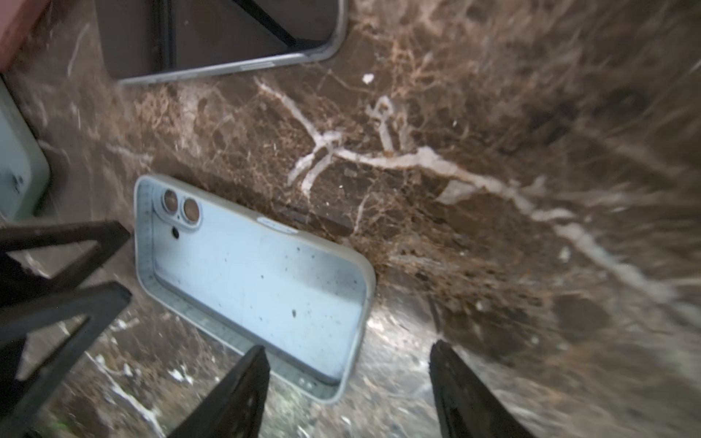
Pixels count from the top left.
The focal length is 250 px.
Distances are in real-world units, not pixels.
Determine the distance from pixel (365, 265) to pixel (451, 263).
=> 3.6 cm
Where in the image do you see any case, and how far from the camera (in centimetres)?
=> (258, 280), 13.5 cm
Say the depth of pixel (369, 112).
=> 10.2 cm
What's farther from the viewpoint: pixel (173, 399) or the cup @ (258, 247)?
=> I don't see the cup anywhere in the frame.
